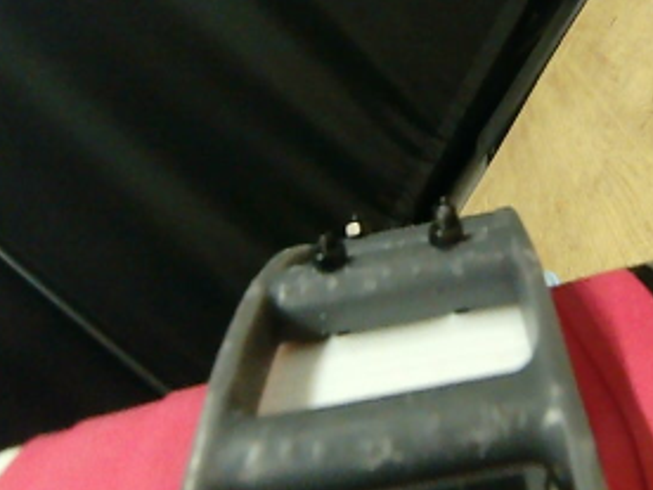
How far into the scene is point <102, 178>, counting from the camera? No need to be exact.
~0.70 meters
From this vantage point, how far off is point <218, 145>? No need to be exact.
~0.69 meters
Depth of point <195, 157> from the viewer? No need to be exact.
~0.69 meters
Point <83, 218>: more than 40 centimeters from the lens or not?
yes
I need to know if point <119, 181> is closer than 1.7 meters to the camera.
yes
